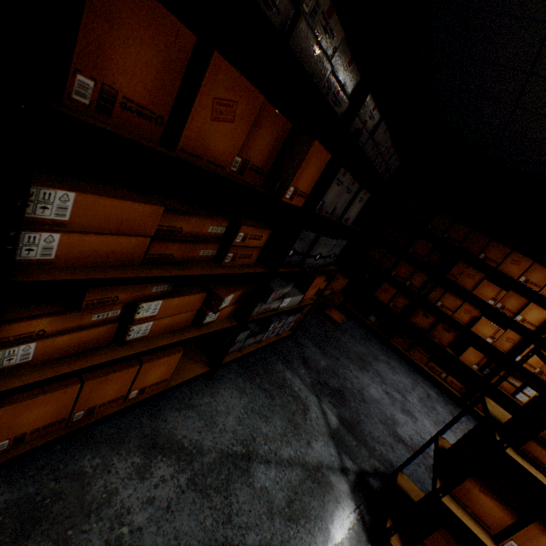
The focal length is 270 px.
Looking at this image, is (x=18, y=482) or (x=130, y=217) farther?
(x=18, y=482)

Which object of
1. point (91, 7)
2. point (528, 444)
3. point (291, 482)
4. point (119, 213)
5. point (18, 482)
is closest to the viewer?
point (91, 7)

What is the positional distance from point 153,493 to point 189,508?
0.19 meters

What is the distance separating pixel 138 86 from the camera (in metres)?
0.67

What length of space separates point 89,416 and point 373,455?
2.03 metres

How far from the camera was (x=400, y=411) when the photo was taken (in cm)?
292

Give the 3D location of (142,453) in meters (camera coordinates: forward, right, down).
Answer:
(1.36, -0.65, 0.90)

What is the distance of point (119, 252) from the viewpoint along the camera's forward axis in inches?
35.2

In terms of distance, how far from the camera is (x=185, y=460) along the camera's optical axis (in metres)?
1.44

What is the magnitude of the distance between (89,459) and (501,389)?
4576 mm

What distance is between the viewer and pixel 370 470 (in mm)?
2023

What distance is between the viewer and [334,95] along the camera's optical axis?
1200 millimetres

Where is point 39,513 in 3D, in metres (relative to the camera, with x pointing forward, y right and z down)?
(1.03, -0.88, 0.90)

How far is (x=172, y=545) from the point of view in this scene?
114 centimetres

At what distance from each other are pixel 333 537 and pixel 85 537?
1.22 m

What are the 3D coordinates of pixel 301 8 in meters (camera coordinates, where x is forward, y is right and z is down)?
(0.85, 0.09, -0.82)

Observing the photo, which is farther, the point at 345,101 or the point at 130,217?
the point at 345,101

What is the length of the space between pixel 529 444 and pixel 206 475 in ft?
5.11

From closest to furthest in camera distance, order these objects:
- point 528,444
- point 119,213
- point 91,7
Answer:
point 91,7
point 119,213
point 528,444

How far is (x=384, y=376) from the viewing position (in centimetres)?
341

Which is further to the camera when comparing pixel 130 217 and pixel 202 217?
pixel 202 217

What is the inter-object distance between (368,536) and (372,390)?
1.51 metres

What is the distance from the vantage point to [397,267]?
4.22 m
